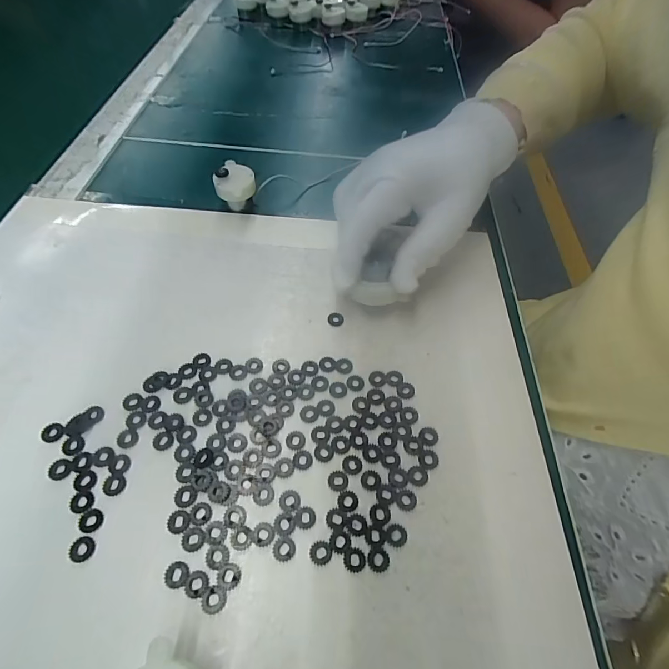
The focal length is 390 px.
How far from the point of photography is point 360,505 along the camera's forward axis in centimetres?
20.0

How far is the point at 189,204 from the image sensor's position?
0.327 metres

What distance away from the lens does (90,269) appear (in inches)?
10.98

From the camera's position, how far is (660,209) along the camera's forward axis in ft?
0.691

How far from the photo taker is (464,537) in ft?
0.629

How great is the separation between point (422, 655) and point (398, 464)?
0.080 m

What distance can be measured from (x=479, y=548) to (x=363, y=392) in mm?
98

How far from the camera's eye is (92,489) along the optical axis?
19.7 centimetres

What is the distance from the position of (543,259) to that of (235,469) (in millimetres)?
1069

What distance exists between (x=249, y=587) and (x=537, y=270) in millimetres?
1099

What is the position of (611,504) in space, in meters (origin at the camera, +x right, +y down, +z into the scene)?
(0.153, 0.094, 0.218)

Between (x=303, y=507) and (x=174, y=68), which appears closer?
(x=303, y=507)

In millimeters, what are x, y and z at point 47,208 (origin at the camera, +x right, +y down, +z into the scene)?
(-229, -101, 313)

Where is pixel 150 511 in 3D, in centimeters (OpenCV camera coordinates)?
(-9.1, 8.7, 19.3)

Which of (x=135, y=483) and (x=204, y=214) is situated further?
(x=204, y=214)

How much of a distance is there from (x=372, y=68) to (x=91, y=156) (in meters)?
0.347

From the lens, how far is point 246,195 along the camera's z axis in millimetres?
313

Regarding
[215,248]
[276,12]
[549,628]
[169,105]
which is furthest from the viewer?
[276,12]

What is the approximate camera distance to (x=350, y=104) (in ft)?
1.440

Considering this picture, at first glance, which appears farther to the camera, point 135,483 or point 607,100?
point 607,100

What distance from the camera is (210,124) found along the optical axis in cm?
39.7

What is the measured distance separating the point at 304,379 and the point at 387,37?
0.552 meters

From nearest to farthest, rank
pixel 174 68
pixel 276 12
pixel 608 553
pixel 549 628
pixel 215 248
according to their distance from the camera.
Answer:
pixel 549 628 < pixel 608 553 < pixel 215 248 < pixel 174 68 < pixel 276 12
